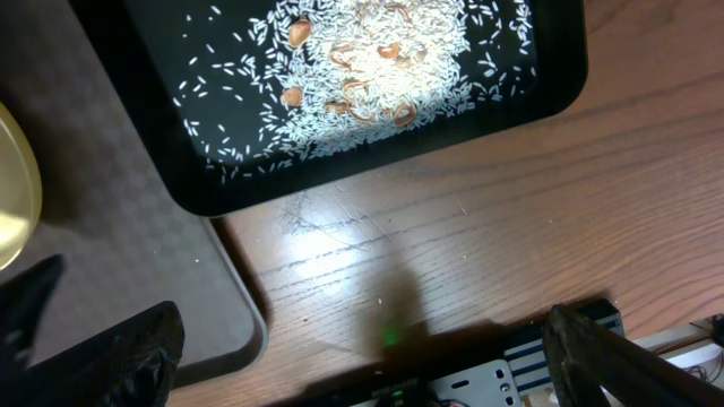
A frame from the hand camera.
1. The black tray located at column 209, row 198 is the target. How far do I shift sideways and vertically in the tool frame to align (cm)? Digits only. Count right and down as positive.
(-10.8, 3.6)
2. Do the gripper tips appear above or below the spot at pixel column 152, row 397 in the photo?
above
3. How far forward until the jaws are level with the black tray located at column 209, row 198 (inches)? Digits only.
6.7
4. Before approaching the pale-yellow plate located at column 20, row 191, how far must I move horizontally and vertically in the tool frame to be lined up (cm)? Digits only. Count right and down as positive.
(-25.6, 3.6)
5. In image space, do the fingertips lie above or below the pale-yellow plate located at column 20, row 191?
below
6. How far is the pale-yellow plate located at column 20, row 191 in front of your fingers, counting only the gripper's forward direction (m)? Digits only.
0.179
